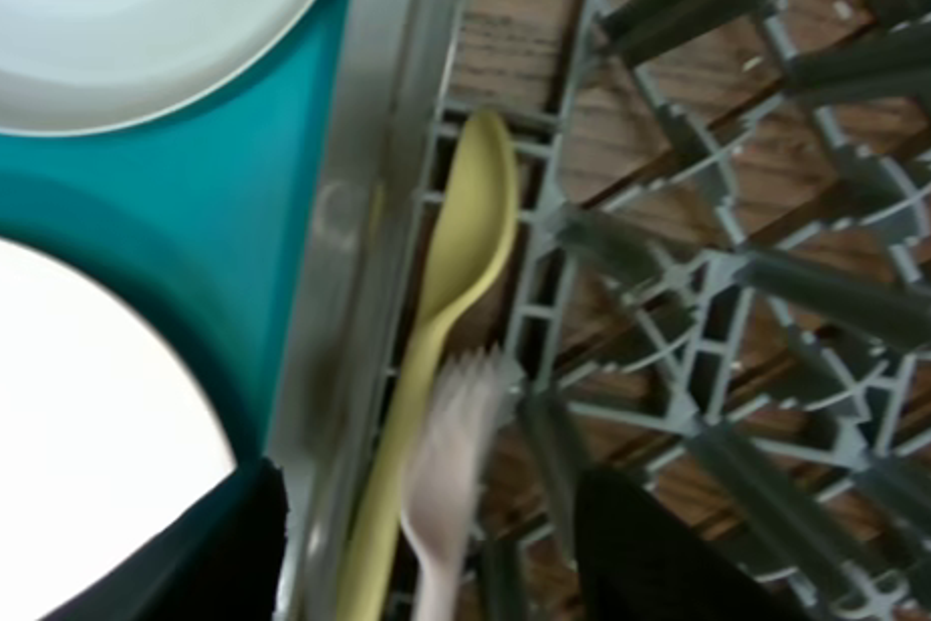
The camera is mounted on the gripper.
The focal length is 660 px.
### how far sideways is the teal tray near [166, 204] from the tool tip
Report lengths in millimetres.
left by 80 millimetres

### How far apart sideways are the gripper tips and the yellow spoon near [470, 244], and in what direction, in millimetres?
right by 11 millimetres

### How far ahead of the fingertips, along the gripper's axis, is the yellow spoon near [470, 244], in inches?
about 3.3 inches

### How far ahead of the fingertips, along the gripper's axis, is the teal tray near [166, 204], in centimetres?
about 11.5 centimetres

